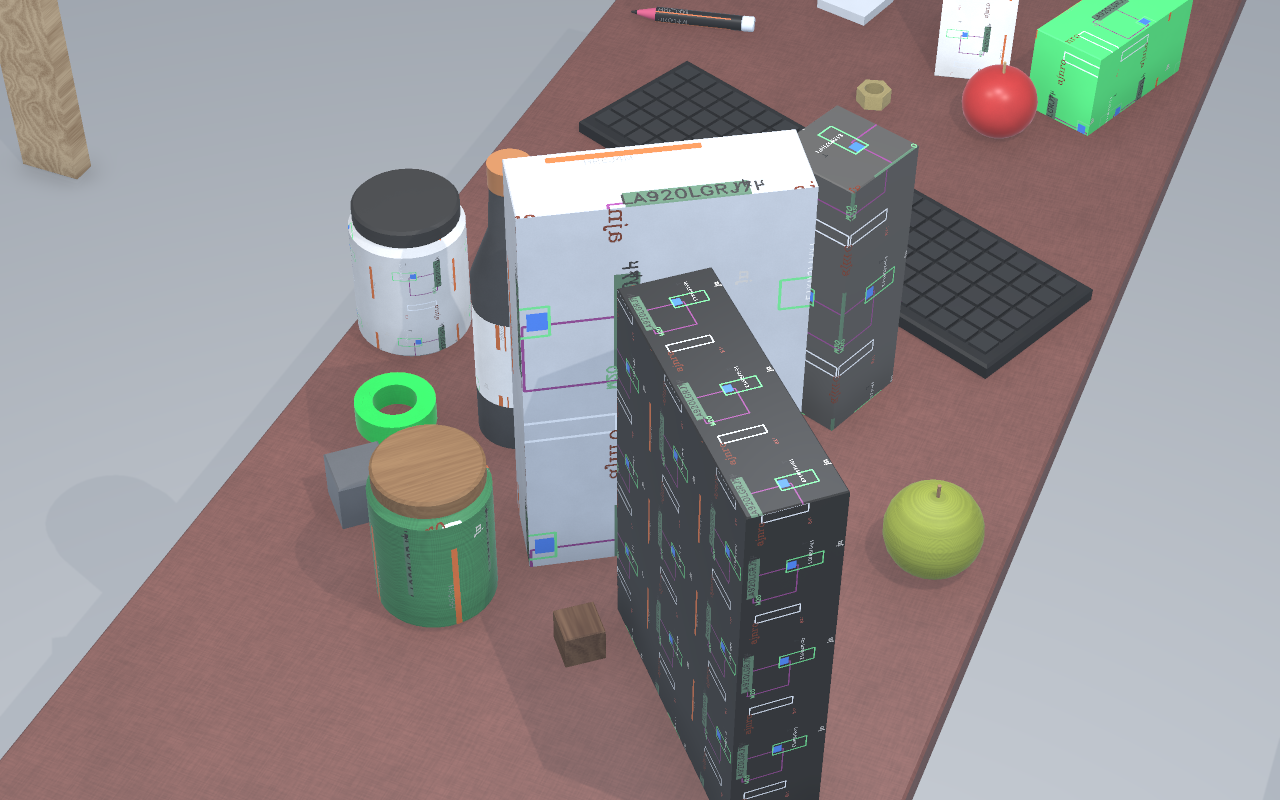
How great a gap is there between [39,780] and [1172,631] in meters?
1.34

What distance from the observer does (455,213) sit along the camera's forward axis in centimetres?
156.7

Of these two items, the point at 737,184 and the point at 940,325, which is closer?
the point at 737,184

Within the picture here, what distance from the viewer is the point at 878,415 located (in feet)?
5.20

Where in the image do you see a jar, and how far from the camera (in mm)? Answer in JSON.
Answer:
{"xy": [410, 262], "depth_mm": 1560}

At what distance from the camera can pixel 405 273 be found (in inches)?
61.66

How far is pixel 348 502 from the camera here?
4.857ft

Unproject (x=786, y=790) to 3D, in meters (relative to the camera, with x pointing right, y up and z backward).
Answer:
(0.087, -0.232, -1.297)

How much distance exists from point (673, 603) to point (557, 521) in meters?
0.17

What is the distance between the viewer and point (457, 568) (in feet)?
4.57

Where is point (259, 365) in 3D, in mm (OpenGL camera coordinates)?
(-455, 41, -2607)

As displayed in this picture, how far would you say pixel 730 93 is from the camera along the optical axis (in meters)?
1.85

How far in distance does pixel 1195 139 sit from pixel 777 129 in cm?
131.4

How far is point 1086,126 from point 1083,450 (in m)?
0.75

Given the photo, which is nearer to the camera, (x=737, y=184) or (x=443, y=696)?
(x=737, y=184)

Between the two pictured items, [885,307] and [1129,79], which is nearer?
[885,307]

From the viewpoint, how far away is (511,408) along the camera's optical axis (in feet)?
5.02

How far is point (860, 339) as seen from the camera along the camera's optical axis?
1.54m
